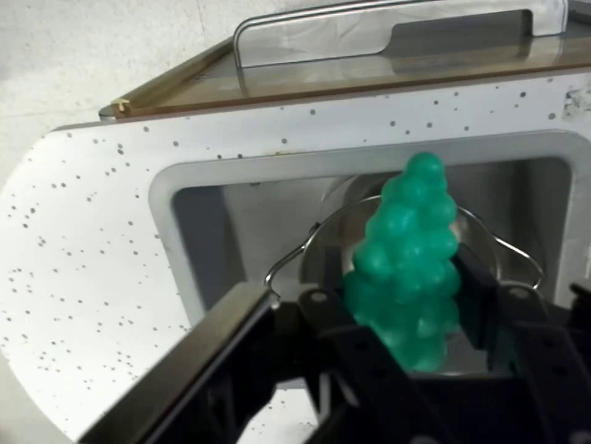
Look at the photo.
range delta the surface at column 24, row 346 minus the surface at column 505, row 192 (meters): 0.10
distance from camera to the pot located at column 353, row 224 (meters): 0.28
camera distance the surface at column 572, row 140 minus the surface at column 454, row 254 (meters): 0.08
